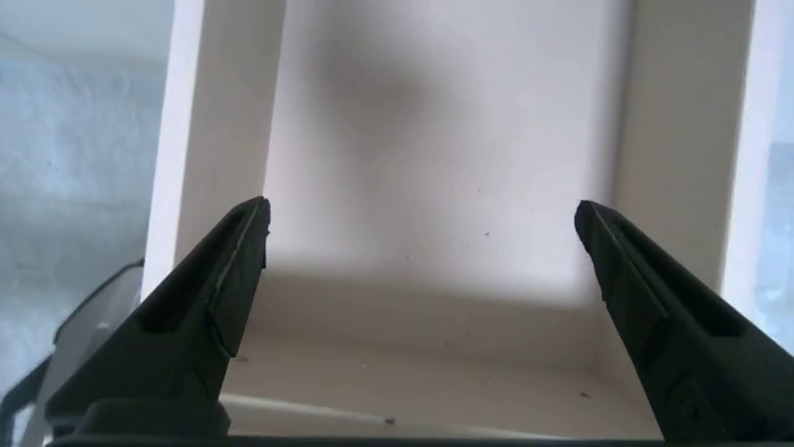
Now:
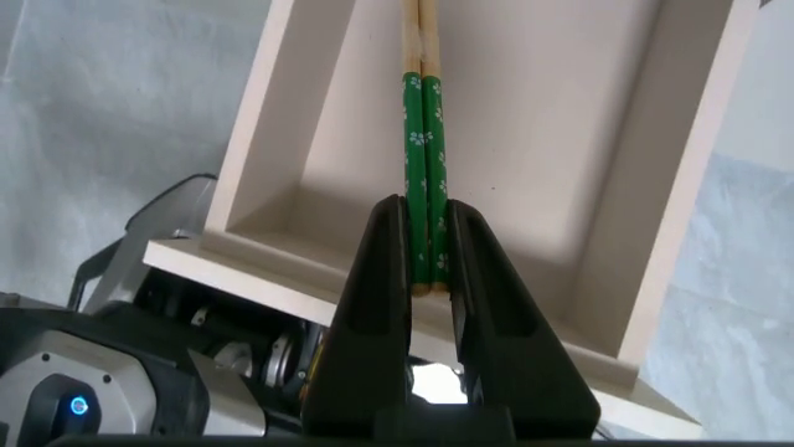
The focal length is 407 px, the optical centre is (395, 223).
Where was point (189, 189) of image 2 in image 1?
[123, 285]
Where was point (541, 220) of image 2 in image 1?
[548, 261]
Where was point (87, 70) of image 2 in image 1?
out of view
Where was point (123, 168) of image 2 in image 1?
[46, 256]
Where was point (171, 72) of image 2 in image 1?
[85, 138]
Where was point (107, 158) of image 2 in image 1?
[24, 248]
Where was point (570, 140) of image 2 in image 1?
[563, 162]
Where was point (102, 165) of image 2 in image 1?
[20, 258]
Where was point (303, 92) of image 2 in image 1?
[236, 165]
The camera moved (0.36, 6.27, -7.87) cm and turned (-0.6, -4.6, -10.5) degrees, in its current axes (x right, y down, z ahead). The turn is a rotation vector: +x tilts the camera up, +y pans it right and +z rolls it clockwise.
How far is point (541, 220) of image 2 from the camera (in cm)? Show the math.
In image 1: (548, 261)
Lens distortion: small
With the camera's turn undone = (548, 261) rotated by (0.6, 4.6, 10.5) degrees = (577, 289)
Disparity in y = 289 - 220 = 69 px
Pixels from centre = 289 - 223 = 66 px
Depth = (focal length * move down - pixels from centre * move ahead) / disparity = (407 * 6.27 - 66 * (-7.87)) / 69 = (2551.89 - (-519.42)) / 69 = 3071.31 / 69 = 44.5 cm
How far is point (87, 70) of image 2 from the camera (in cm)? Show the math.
In image 1: out of view, so can't triangulate
Estimated depth ≈ 91.8 cm
